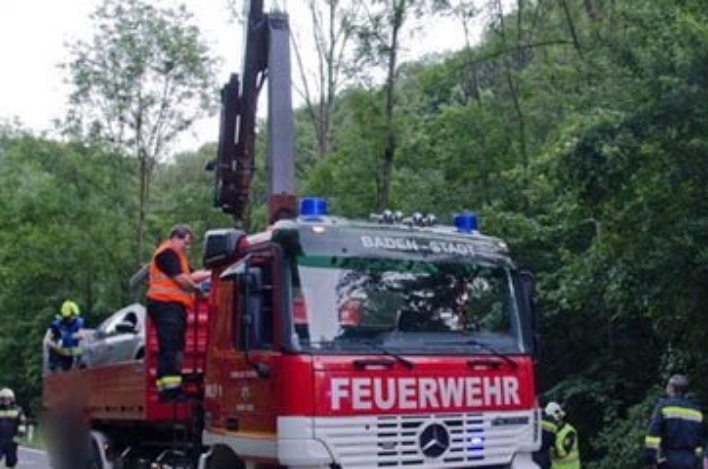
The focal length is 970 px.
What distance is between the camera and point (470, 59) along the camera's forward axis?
23191 mm

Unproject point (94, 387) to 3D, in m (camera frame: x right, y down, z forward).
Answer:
(-2.98, 1.79, 11.54)

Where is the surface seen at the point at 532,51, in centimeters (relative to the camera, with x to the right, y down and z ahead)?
(432, -441, 2339)

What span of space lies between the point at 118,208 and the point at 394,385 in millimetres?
35106

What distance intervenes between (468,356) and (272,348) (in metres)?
1.55

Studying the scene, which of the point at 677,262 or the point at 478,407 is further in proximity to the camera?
the point at 677,262

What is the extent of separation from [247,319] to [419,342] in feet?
4.31

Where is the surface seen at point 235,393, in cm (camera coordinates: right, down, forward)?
(-93, 126, 776)

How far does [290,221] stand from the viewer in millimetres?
7618

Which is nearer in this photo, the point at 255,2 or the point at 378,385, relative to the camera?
the point at 378,385

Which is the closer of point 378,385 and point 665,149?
point 378,385

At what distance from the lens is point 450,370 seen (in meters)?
7.41

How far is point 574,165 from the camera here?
12.6 m

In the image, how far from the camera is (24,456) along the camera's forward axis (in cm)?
2631

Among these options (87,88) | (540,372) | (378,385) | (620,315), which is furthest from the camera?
(87,88)

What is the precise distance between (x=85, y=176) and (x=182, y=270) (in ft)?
106

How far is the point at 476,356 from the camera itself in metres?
7.63

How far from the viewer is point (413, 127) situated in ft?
76.6

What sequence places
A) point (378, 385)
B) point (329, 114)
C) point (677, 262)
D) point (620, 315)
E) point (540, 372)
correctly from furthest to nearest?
point (329, 114) → point (540, 372) → point (620, 315) → point (677, 262) → point (378, 385)

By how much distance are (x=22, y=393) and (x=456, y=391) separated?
4696 centimetres

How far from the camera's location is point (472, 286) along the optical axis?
8070 millimetres

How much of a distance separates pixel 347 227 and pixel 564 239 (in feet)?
30.3

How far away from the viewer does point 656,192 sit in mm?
12238
